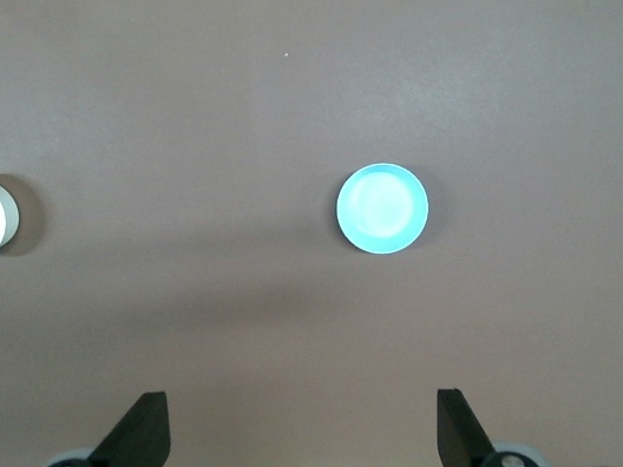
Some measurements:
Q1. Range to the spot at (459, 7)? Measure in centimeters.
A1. 58 cm

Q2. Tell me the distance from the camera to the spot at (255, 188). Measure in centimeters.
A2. 65 cm

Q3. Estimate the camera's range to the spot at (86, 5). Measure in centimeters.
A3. 62 cm

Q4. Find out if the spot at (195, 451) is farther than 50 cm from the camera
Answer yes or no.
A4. yes

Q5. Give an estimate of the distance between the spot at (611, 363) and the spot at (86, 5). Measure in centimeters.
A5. 90 cm

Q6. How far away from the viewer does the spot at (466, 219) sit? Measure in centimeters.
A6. 63 cm

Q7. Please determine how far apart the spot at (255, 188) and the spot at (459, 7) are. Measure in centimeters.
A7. 36 cm

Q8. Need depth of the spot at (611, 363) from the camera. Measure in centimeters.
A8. 65 cm

